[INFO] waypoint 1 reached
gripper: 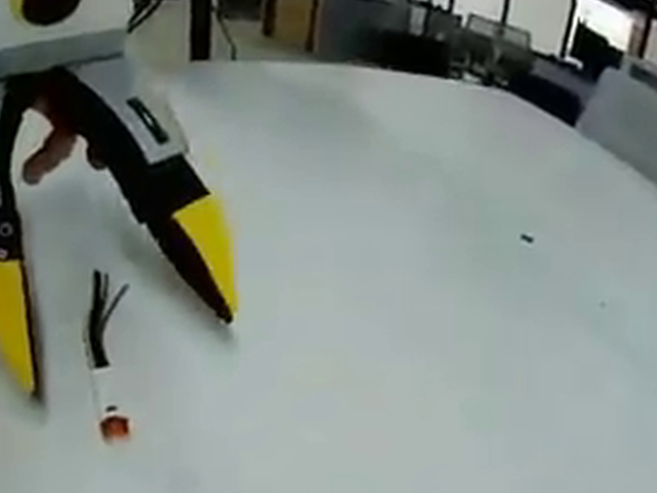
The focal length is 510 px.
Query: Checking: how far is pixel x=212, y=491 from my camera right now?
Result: 14.6 centimetres
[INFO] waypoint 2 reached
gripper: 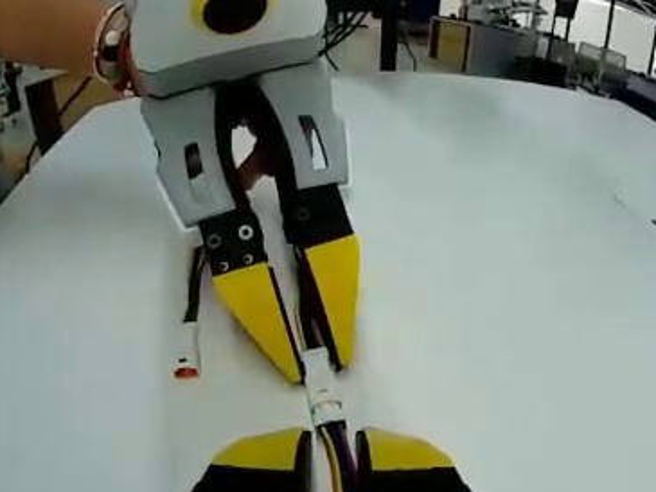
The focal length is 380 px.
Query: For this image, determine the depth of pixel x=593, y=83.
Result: 383.3 centimetres
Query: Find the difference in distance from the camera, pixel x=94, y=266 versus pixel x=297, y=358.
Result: 5.8 centimetres
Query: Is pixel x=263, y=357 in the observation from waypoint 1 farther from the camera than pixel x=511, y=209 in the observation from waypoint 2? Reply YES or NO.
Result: NO
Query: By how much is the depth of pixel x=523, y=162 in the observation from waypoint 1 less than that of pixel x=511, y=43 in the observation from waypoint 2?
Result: 354.3 centimetres
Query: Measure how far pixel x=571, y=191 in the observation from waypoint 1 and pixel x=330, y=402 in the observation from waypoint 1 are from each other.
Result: 46.1 centimetres
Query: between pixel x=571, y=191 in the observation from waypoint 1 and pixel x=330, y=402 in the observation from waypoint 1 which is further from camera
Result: pixel x=571, y=191 in the observation from waypoint 1
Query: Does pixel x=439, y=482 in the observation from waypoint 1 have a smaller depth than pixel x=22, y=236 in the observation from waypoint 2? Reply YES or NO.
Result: YES
